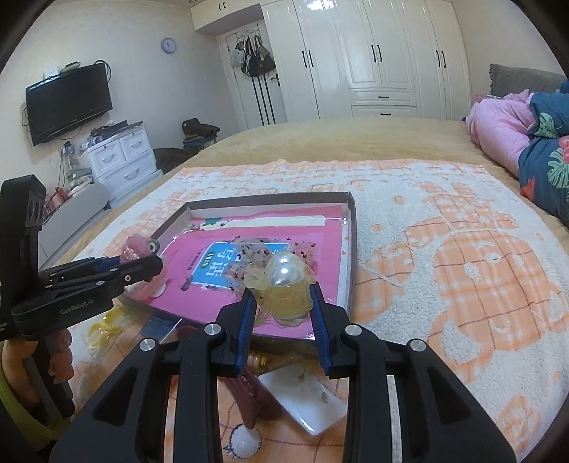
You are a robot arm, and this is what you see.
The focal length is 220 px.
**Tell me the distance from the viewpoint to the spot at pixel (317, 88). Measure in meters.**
The camera is 2.118 m from the spot at pixel (317, 88).

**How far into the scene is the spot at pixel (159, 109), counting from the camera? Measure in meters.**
I'd estimate 1.765 m.

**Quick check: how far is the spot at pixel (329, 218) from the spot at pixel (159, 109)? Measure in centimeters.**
roughly 237.3 cm

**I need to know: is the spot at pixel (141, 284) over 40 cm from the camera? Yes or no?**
no

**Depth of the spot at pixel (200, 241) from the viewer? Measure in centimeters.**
Depth: 33.8 cm.

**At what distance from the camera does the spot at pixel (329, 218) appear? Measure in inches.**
I'd say 12.7 in.

